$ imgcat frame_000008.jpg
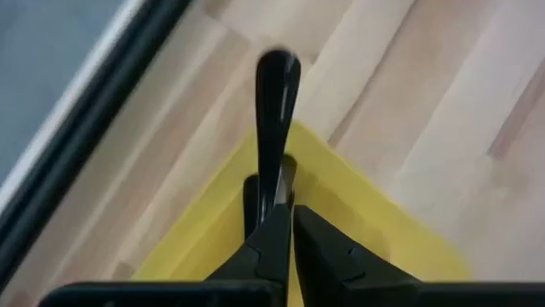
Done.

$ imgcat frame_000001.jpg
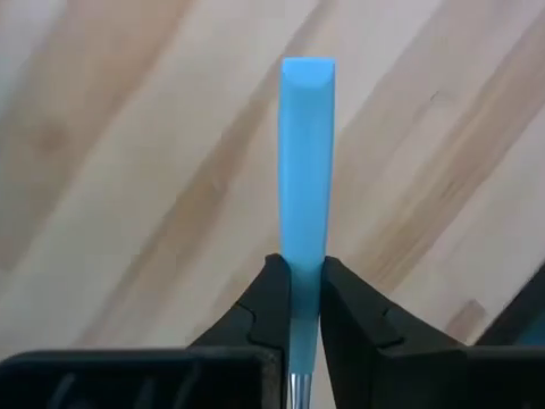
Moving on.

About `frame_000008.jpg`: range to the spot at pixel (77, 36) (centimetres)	107
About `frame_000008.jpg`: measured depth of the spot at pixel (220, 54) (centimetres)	22
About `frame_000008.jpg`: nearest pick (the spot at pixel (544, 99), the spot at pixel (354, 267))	spot at pixel (354, 267)
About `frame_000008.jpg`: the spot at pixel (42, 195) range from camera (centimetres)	19
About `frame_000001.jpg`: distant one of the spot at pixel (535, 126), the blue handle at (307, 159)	spot at pixel (535, 126)
